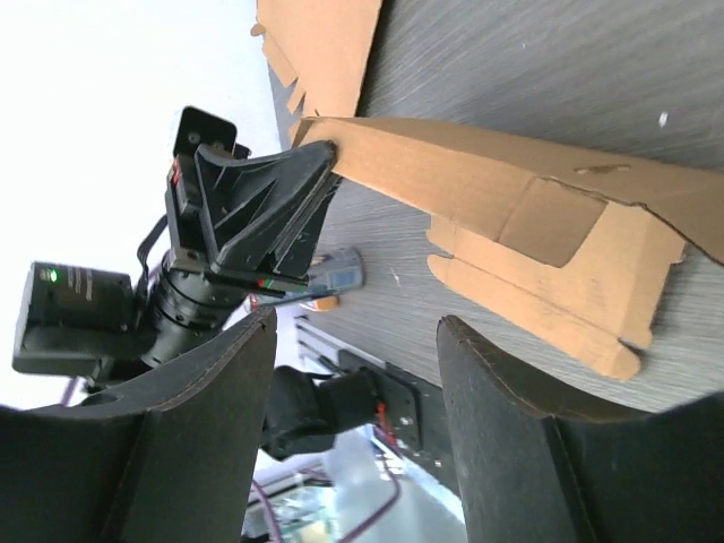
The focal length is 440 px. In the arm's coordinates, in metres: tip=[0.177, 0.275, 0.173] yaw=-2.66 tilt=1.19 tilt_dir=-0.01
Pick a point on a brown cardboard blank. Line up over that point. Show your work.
Brown cardboard blank: at (518, 191)
Going straight down, the gripper lands at: (655, 255)
Offset right in the image ≈ 0.019 m, after correcting for the viewing angle (in raw pixels, the point is left of the landing spot)
Offset up in the image ≈ 0.045 m
Image right, in the arm's axes = (cos(yaw), sin(yaw)) = (cos(-2.66), sin(-2.66)) = (-0.886, -0.463)
Image up, in the arm's axes = (-sin(yaw), cos(yaw)) = (0.463, -0.886)
Move = offset right × image right + offset up × image up = 0.019 × (-0.886, -0.463) + 0.045 × (0.463, -0.886) = (0.004, -0.049) m
Goal = tip + move = (0.177, 0.275) + (0.004, -0.049) = (0.181, 0.226) m
Distance to move = √(0.004² + (-0.049)²) = 0.049 m
Lined up before moving (within 0.02 m)? 0.049 ≥ 0.02, so no
